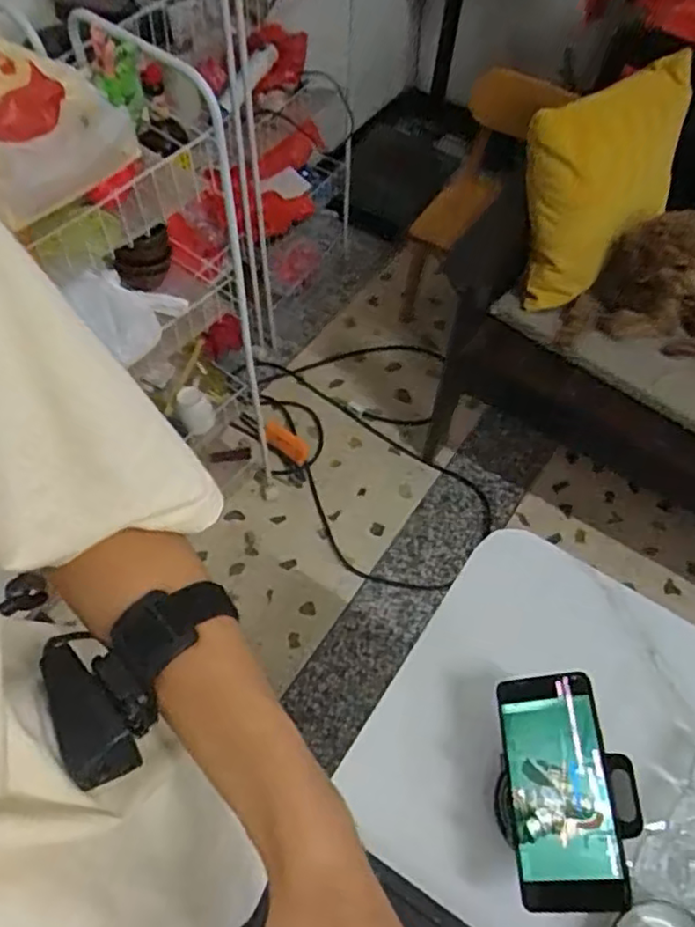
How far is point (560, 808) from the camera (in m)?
0.510
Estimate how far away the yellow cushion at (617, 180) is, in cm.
113.2
